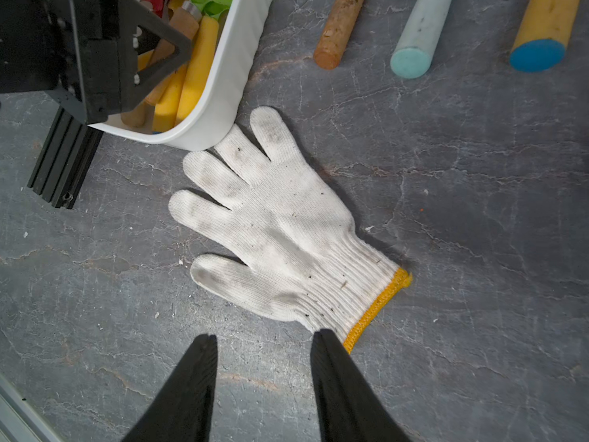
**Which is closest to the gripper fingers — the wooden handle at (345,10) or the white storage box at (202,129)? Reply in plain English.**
Go with the white storage box.

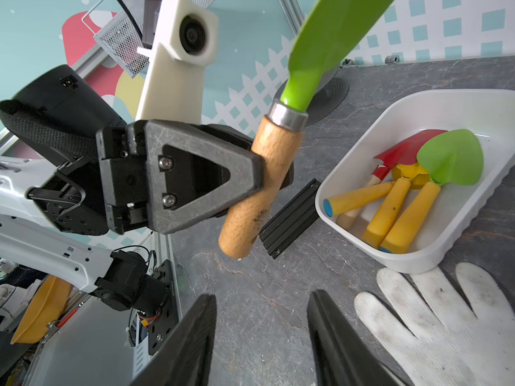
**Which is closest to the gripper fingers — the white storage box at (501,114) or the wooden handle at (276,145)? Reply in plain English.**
Go with the wooden handle.

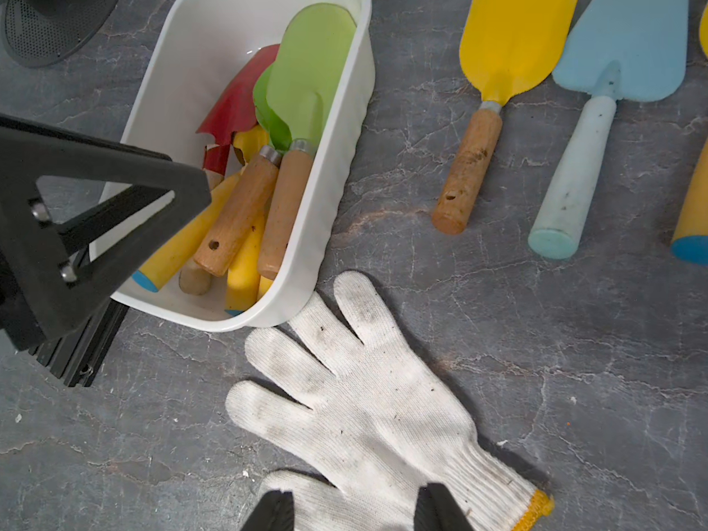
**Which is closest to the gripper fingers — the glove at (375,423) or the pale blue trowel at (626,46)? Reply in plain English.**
Go with the glove.

